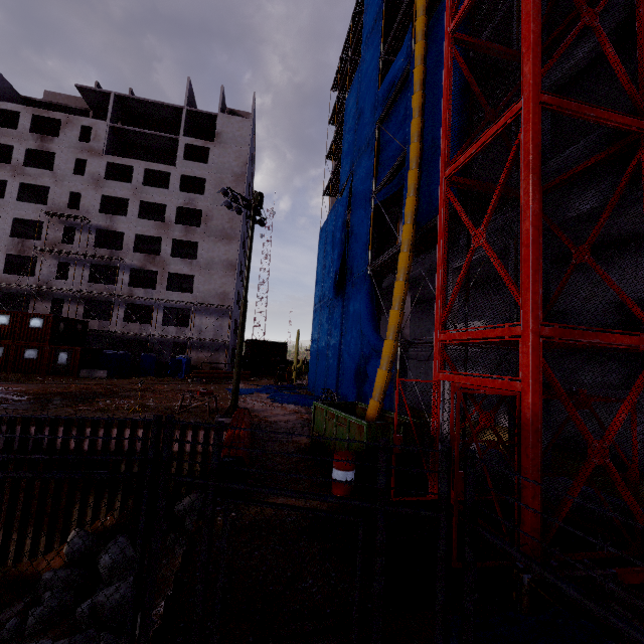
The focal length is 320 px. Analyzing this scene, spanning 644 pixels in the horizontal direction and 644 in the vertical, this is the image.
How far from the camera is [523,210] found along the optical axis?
17.6ft

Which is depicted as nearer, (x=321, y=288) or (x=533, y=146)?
(x=533, y=146)

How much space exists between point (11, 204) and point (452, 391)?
47.5 meters

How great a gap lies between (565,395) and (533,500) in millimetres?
1667

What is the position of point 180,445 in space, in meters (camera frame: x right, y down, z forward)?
(-6.18, 5.39, 14.07)

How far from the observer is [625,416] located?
529cm

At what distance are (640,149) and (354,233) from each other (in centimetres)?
1446

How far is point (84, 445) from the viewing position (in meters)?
13.3

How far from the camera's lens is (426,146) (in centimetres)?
1147

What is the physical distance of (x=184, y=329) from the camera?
36906 mm

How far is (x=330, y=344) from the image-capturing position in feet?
76.4

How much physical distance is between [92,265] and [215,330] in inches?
618

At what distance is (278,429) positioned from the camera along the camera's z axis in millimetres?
14125

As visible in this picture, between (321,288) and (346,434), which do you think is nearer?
(346,434)

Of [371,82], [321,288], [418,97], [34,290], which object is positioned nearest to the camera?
[418,97]

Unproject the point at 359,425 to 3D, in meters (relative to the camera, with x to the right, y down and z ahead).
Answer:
(1.00, 2.74, 8.56)

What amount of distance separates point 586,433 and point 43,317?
1398 inches

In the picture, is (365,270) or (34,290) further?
(34,290)

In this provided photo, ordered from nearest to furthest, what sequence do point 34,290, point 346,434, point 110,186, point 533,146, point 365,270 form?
point 533,146 < point 346,434 < point 365,270 < point 34,290 < point 110,186

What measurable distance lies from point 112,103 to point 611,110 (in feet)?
160

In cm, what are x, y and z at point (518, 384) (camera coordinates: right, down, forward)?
(314, 100, 514)

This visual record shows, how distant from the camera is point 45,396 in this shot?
17859mm

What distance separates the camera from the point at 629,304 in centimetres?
548
